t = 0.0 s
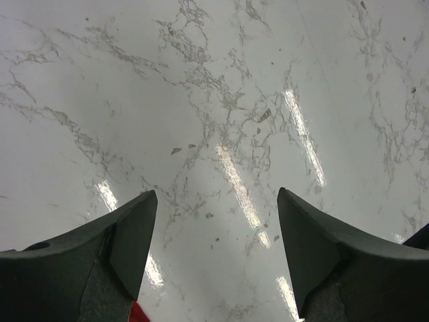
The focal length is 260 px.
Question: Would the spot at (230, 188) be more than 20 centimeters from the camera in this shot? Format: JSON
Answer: {"answer": true}

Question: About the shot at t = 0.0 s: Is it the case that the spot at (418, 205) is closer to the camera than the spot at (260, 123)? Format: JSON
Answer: {"answer": false}

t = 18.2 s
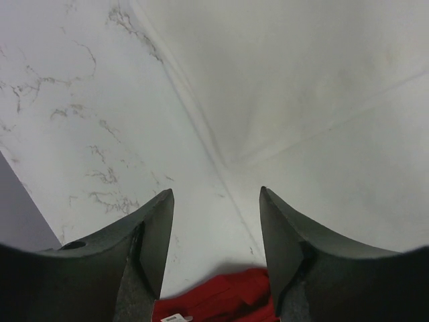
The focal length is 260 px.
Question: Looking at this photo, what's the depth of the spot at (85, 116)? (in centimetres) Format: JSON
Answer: {"answer_cm": 22.7}

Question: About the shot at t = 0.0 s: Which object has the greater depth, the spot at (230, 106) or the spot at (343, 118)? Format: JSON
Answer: {"answer": "spot at (343, 118)"}

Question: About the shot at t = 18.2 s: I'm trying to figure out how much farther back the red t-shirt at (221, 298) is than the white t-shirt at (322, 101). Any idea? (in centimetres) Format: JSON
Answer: {"answer_cm": 6.5}

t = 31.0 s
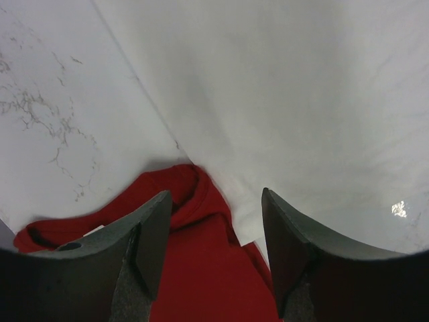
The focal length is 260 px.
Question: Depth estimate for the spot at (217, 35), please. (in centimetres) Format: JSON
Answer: {"answer_cm": 16.8}

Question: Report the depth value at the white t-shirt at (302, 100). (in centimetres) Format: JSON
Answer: {"answer_cm": 18.1}

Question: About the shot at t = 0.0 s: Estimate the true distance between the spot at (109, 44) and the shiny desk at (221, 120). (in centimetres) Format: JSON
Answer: {"answer_cm": 15.3}

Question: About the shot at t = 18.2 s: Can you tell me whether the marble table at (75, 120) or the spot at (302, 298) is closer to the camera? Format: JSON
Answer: {"answer": "spot at (302, 298)"}

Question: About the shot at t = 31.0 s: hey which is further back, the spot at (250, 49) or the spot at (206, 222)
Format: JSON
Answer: {"answer": "spot at (206, 222)"}

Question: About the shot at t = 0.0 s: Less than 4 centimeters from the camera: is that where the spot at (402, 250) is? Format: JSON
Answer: {"answer": false}

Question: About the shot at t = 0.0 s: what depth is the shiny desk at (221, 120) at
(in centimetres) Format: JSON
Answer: {"answer_cm": 33.1}

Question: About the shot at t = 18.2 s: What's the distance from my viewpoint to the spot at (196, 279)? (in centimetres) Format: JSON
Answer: {"answer_cm": 24.9}

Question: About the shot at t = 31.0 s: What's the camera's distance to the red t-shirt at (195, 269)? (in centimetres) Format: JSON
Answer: {"answer_cm": 22.1}

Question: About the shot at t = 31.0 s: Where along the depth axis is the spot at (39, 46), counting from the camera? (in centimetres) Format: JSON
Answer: {"answer_cm": 18.2}

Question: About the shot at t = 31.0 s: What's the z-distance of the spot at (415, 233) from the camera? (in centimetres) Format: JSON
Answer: {"answer_cm": 21.6}

